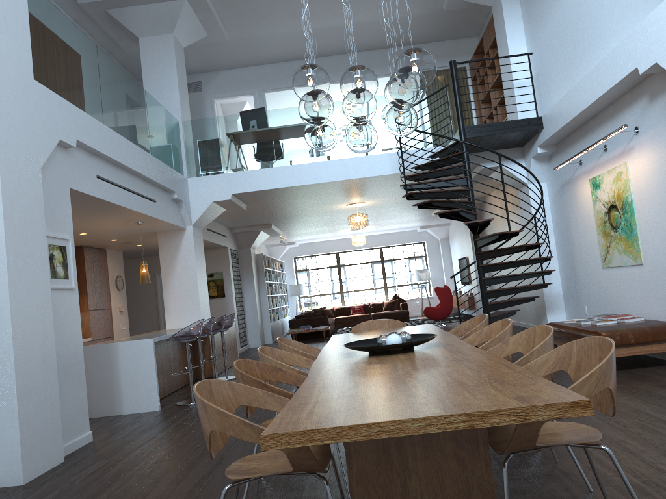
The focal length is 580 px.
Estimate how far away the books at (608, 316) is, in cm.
710.3
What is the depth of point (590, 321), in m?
6.738
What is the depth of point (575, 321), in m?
7.062
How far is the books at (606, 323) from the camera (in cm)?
649.2
